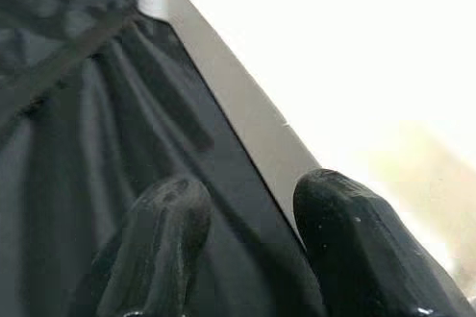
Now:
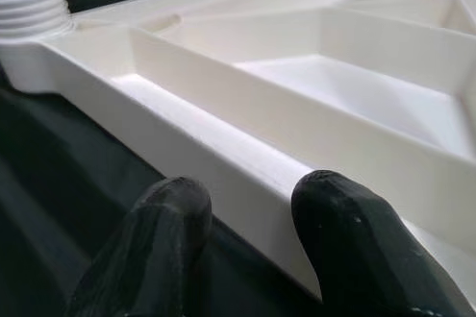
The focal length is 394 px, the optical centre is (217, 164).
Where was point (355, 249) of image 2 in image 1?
on the gripper
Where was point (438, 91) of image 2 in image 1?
out of view
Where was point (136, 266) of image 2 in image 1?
on the gripper
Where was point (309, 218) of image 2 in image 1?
on the gripper
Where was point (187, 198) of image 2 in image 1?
on the gripper
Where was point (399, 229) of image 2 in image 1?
on the gripper
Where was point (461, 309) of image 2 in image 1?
on the gripper
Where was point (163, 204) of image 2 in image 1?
on the gripper
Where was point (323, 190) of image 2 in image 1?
on the gripper
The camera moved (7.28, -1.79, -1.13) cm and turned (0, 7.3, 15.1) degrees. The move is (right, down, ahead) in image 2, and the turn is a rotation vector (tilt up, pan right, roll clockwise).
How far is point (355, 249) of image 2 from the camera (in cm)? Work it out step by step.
In image 1: it moves with the camera, so can't triangulate
Estimated depth ≈ 6.7 cm
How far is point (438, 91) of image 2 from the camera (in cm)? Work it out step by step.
In image 1: out of view, so can't triangulate
Estimated depth ≈ 20.0 cm
